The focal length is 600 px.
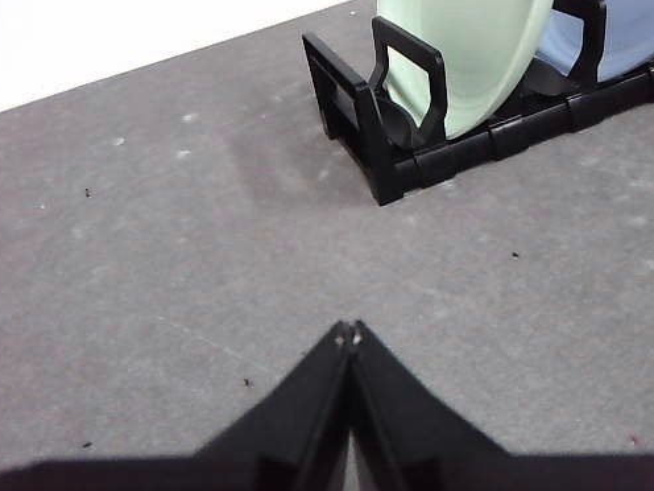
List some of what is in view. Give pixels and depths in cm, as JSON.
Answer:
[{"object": "green plate", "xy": [463, 8], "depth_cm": 37.5}, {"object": "rack", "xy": [371, 120], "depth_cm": 33.7}]

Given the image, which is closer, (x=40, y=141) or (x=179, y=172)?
(x=179, y=172)

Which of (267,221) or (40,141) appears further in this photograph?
(40,141)

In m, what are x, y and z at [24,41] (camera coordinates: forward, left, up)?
(0.638, 0.319, 0.216)

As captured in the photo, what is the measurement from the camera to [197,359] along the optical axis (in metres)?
0.296

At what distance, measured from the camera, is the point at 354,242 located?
1.118ft

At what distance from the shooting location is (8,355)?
0.329m

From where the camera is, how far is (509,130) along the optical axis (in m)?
0.369

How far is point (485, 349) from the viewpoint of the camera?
259mm

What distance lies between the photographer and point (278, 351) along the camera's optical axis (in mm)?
287

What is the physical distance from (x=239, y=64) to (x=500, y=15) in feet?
1.145

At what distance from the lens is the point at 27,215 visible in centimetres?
45.2

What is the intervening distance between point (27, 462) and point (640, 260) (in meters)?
0.289

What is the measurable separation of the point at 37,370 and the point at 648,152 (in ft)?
1.168

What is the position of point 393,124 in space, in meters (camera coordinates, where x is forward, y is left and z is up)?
(0.394, -0.044, 0.080)

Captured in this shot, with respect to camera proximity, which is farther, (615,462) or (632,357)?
(632,357)

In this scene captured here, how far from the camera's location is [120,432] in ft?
0.889

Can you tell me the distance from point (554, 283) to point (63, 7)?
58.7 cm
